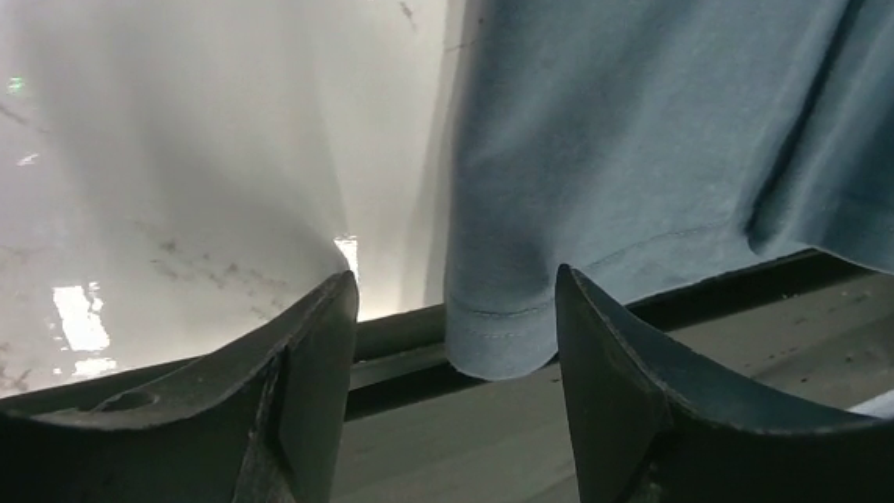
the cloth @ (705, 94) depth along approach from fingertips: 4.5 centimetres
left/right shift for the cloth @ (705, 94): 6.7 centimetres to the right
